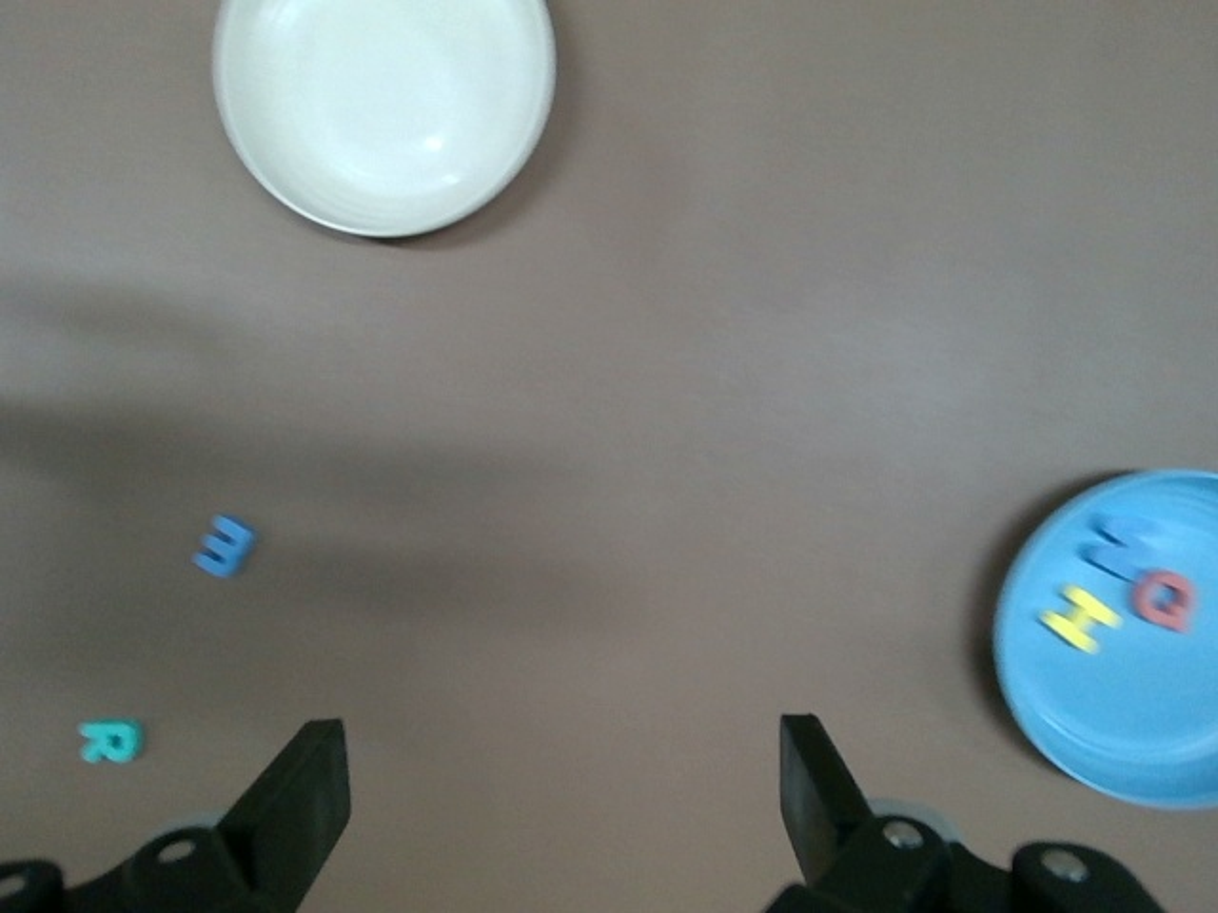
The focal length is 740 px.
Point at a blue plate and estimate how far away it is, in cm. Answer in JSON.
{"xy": [1110, 693], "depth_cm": 44.2}
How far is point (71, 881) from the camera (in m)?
0.491
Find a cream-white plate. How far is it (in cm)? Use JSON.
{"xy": [383, 115], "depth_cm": 44.8}
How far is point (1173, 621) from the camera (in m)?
0.434
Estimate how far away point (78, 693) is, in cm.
48.3
